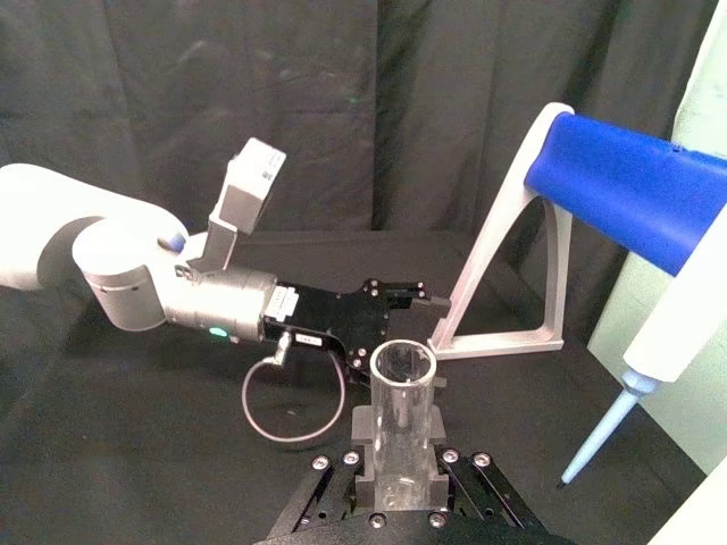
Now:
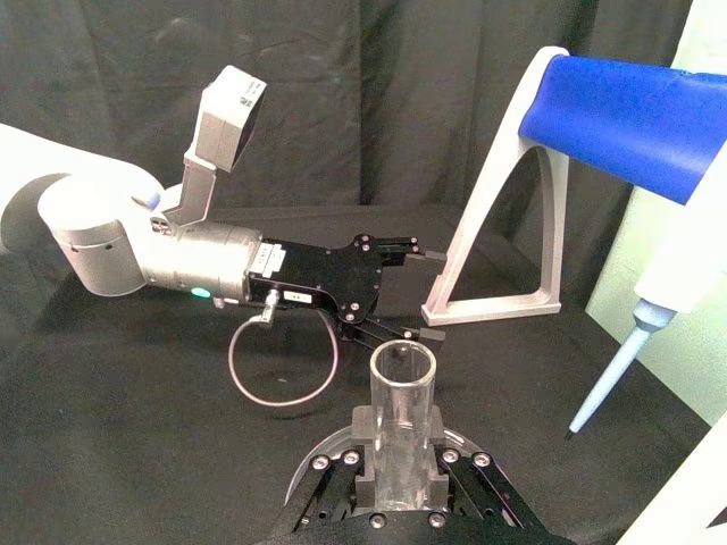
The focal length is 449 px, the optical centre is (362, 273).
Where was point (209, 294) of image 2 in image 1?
[226, 334]
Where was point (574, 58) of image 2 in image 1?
[578, 117]
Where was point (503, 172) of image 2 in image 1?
[509, 219]
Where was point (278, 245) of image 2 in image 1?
[292, 289]
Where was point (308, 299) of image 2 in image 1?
[318, 342]
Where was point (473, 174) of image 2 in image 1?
[482, 203]
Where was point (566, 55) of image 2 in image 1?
[571, 113]
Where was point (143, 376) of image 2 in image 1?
[160, 404]
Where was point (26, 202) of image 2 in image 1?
[61, 243]
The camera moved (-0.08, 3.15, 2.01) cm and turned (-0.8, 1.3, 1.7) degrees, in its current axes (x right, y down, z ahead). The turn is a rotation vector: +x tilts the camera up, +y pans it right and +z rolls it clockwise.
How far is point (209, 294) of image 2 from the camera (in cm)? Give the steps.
Same point in image 1: (226, 334)
Lens distortion: small
Corrected for the turn = (226, 334) rotated by (0.8, -1.3, -1.7) degrees = (217, 332)
Parallax in y = 332 - 294 = 38 px
Pixels from centre = 332 - 273 = 59 px
Depth = (focal length * move down - pixels from centre * move ahead) / parallax = (449 * 3.15 - 59 * 2.01) / 38 = (1414.35 - 118.59) / 38 = 1295.76 / 38 = 34.1 cm
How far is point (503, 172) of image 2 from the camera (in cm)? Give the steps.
Same point in image 1: (509, 219)
Lens distortion: small
Corrected for the turn = (509, 219) rotated by (0.8, -1.3, -1.7) degrees = (496, 209)
Parallax in y = 209 - 172 = 37 px
Pixels from centre = 209 - 273 = -64 px
Depth = (focal length * move down - pixels from centre * move ahead) / parallax = (449 * 3.15 - (-64) * 2.01) / 37 = (1414.35 - (-128.64)) / 37 = 1542.99 / 37 = 41.7 cm
